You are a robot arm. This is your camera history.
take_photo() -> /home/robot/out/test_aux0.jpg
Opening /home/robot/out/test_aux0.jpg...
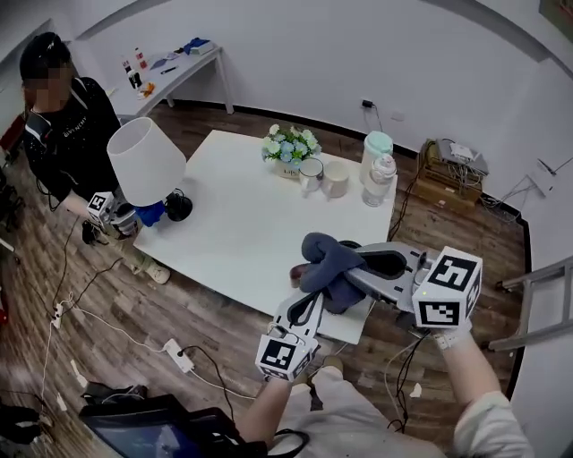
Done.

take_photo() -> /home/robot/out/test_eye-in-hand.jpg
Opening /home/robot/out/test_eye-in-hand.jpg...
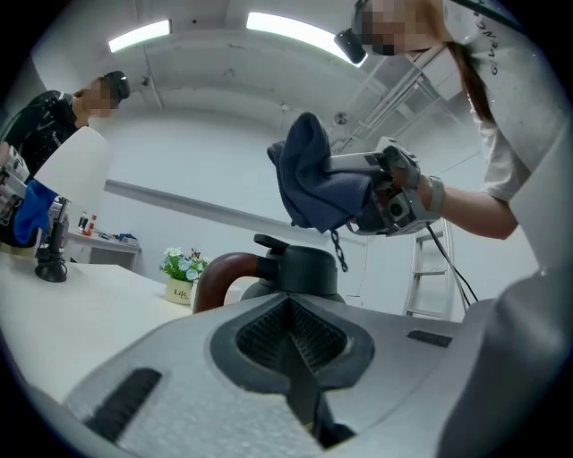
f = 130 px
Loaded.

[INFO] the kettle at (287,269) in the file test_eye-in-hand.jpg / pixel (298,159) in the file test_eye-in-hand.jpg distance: 0.12 m
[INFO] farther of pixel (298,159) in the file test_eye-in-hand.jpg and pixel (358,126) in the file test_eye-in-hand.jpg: pixel (358,126) in the file test_eye-in-hand.jpg
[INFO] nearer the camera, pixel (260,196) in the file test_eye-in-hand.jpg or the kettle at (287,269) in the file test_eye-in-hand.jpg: the kettle at (287,269) in the file test_eye-in-hand.jpg
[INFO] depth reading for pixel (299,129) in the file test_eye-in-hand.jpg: 0.13 m
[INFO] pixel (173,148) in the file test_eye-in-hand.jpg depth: 1.44 m
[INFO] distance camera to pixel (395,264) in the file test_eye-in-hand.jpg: 1.47 m
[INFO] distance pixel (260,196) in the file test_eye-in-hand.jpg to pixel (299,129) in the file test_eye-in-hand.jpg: 1.62 m
